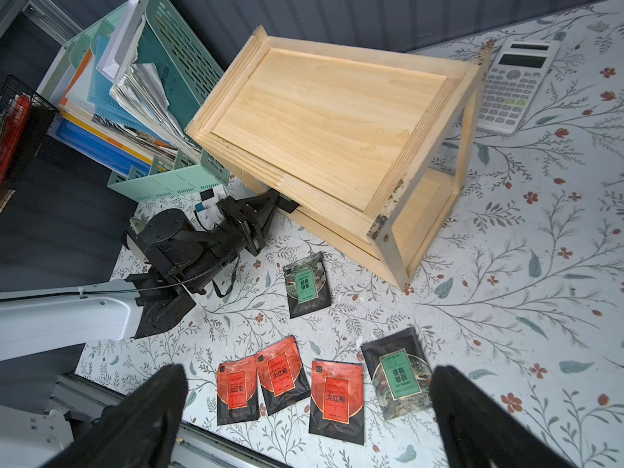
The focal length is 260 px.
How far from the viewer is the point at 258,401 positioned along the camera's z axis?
1.407 feet

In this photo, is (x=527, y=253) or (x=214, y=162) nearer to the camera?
(x=527, y=253)

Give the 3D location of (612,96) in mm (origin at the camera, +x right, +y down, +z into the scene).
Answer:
(428, -182, 371)

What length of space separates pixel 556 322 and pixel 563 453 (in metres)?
0.125

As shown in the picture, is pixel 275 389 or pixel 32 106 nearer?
pixel 275 389

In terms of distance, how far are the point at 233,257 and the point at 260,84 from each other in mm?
252

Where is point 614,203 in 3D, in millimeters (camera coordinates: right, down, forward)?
(383, -36, 332)

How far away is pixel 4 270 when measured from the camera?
0.546 meters

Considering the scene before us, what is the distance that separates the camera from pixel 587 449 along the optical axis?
27.6cm

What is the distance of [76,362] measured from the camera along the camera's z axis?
0.668m

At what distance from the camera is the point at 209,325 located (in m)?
0.517

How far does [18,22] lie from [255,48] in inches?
24.07

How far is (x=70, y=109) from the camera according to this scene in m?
0.511

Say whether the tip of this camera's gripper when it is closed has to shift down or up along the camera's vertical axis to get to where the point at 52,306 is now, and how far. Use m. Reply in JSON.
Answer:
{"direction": "down", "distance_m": 0.022}

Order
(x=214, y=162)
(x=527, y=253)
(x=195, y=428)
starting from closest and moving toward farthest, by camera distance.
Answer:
1. (x=527, y=253)
2. (x=195, y=428)
3. (x=214, y=162)

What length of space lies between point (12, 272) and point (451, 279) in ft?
2.816

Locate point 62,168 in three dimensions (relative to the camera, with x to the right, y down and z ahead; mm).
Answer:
(-606, -149, 628)

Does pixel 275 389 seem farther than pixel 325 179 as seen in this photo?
Yes

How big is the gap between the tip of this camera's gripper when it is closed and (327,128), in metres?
0.240

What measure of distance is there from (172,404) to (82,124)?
66.9cm

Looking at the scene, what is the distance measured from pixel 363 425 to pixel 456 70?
0.405 metres

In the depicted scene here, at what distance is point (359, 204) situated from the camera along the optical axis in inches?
9.16

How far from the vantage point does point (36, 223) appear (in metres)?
0.589

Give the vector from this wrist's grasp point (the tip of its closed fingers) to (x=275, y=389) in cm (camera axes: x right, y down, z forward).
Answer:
(-5.8, 18.1, 32.3)

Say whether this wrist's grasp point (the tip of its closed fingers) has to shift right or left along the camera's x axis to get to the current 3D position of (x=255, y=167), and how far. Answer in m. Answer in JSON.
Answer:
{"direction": "left", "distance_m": 0.066}

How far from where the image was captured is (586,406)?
0.938ft

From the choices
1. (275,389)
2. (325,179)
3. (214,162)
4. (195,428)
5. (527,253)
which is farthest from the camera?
(214,162)
